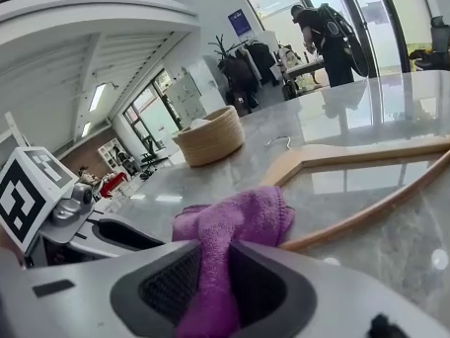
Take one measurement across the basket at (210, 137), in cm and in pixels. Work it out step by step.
Real span ≈ 15.4 cm
Edges: (182, 150), (241, 125)
Apparent span = √((241 - 182)² + (150 - 125)²) = 64 px
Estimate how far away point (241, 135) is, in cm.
34.5
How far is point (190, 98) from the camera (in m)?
3.081
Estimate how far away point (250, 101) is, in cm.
232.4
